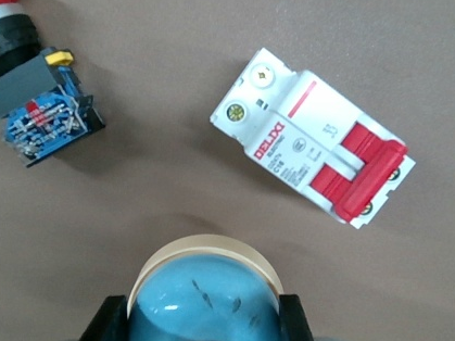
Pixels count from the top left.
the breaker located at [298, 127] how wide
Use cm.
3.5 centimetres
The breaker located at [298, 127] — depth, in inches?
5.6 inches
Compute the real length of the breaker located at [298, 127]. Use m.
0.074 metres
